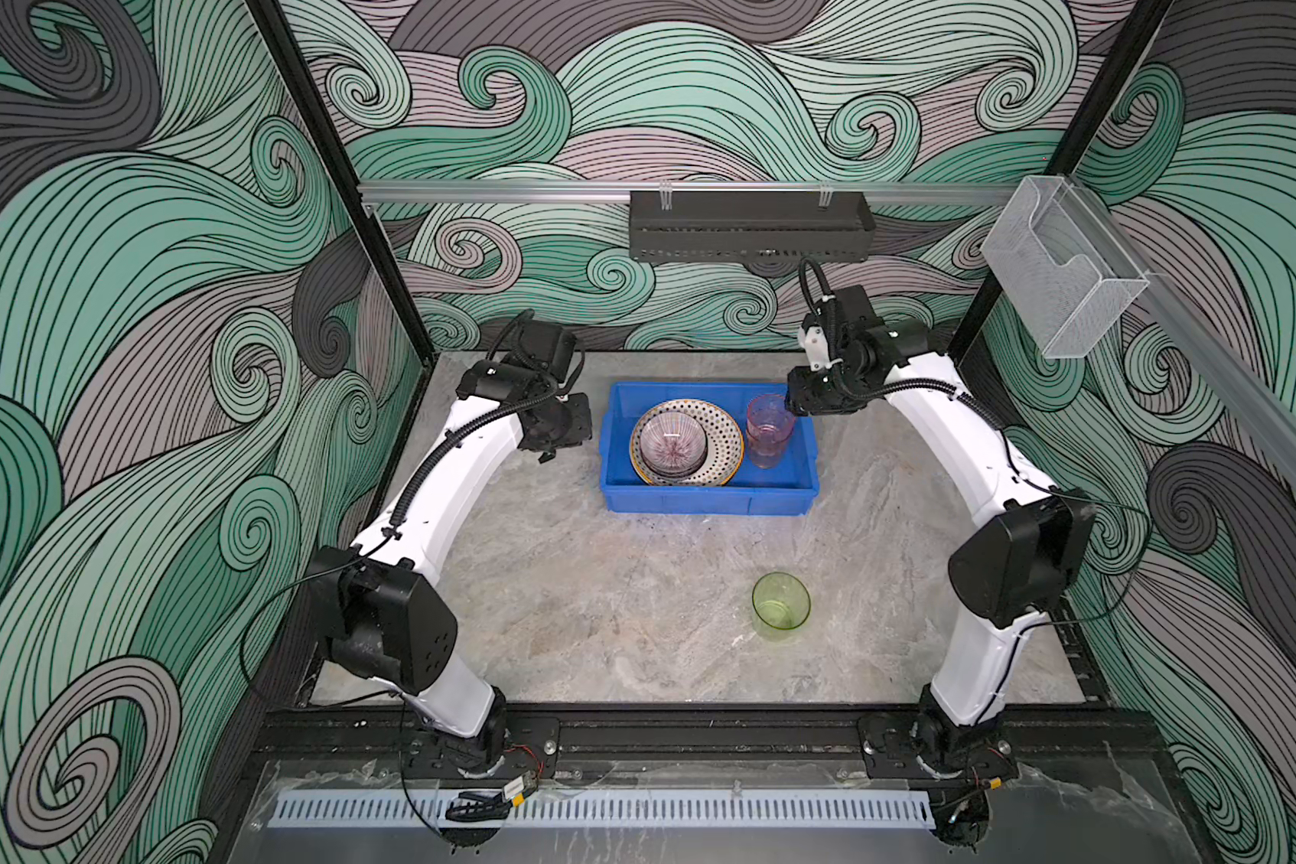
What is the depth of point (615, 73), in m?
0.845
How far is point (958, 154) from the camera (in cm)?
93.4
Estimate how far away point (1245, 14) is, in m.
0.659
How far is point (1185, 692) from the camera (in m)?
0.730
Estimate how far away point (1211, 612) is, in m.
0.695
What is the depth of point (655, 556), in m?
0.935
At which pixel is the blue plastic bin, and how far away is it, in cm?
(625, 486), 100.5 cm
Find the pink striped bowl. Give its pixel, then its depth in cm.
(673, 442), 98.7 cm
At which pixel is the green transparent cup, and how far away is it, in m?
(782, 601), 0.871 m
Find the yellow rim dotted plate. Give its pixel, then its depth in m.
(724, 435), 1.037 m
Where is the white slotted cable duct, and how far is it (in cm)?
(286, 809), 71.0 cm
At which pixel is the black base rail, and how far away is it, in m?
(292, 744), 0.763 m
